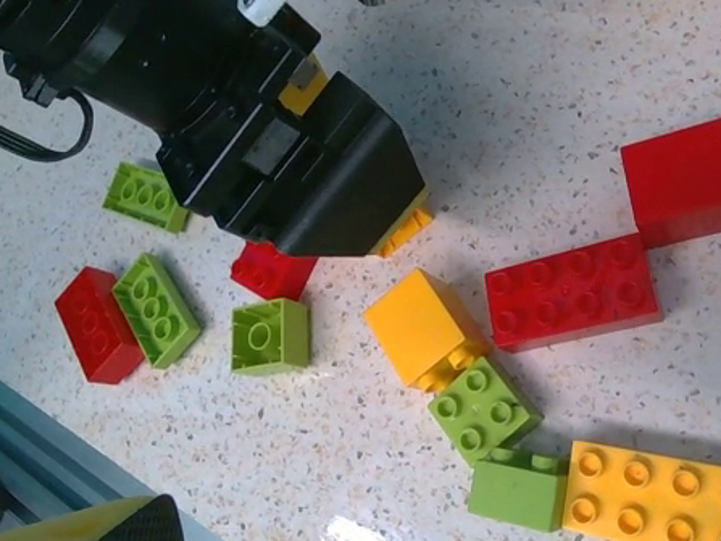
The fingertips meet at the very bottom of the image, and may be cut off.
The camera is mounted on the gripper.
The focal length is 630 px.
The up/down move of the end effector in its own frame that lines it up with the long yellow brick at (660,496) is 84 mm down.
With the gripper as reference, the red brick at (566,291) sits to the right.
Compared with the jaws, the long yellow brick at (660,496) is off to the right.
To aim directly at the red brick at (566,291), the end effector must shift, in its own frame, down.
